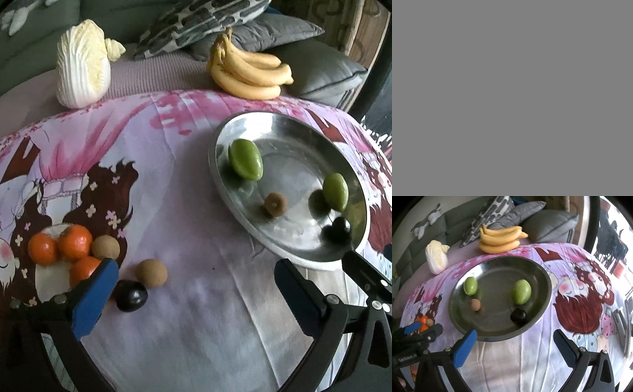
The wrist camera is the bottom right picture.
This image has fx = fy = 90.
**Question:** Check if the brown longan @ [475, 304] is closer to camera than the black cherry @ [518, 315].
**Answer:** Nope.

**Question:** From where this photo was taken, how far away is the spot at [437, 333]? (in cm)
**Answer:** It's 10.6 cm away.

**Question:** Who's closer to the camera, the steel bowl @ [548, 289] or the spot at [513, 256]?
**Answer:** That's the steel bowl @ [548, 289].

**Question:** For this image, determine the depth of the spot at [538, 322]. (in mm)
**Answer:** The spot at [538, 322] sits about 167 mm away.

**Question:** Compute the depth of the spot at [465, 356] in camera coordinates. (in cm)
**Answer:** Approximately 7.1 cm.

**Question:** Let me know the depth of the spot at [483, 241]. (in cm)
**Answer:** The spot at [483, 241] sits about 29.1 cm away.

